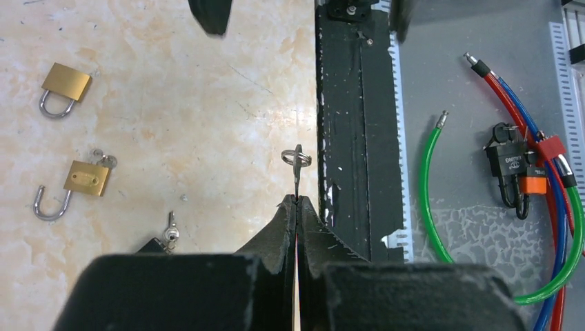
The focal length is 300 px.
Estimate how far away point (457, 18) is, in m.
0.50
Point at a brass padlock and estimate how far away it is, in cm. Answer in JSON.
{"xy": [67, 81], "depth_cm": 31.6}
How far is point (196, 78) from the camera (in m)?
0.37
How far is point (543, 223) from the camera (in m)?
0.48
